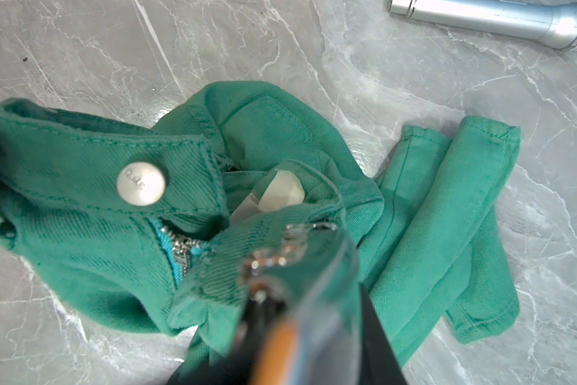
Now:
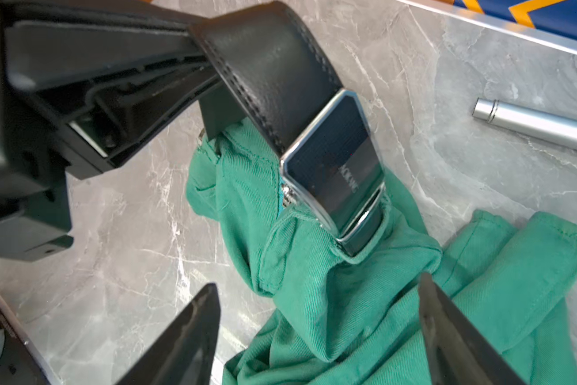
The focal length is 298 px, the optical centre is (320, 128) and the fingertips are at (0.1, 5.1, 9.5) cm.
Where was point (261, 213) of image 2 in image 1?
[143, 282]
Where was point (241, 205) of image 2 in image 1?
[102, 281]
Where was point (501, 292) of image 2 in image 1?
[445, 221]
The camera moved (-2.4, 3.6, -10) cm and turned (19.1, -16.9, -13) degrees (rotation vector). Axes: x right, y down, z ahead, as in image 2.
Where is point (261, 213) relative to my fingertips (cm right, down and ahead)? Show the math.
Match in image 1: (143, 282)
Lens distortion: small
Corrected for the turn = (143, 282) rotated by (-19.1, 16.9, 13) degrees = (180, 357)
Disparity in y = 357 - 213 = 144 px
Pixels from centre = 357 - 128 = 229 px
Depth = (focal length * move down - pixels from centre * move ahead) / disparity = (298 * 3.6 - 229 * (-10)) / 144 = (1072.8 - (-2290)) / 144 = 3362.8 / 144 = 23.4 cm
Right of the camera ~ -4.6 cm
Down from the camera ~ 6.2 cm
Offset = (right, down, depth) - fingertips = (-4.6, 6.2, 23.4) - (0.1, 5.1, 9.5) = (-4.7, 1.1, 13.9) cm
Between the fingers? no
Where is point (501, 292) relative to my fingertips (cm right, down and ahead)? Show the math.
Match in image 1: (445, 221)
Lens distortion: small
Corrected for the turn = (445, 221) rotated by (-19.1, 16.9, 13) degrees = (563, 440)
Disparity in y = 440 - 292 = 148 px
Pixels from centre = 440 - 128 = 312 px
Depth = (focal length * move down - pixels from centre * move ahead) / disparity = (298 * 3.6 - 312 * (-10)) / 148 = (1072.8 - (-3120)) / 148 = 4192.8 / 148 = 28.3 cm
Right of the camera ~ 17.2 cm
Down from the camera ~ 14.6 cm
Offset = (right, down, depth) - fingertips = (17.2, 14.6, 28.3) - (0.1, 5.1, 9.5) = (17.1, 9.5, 18.8) cm
Between the fingers? no
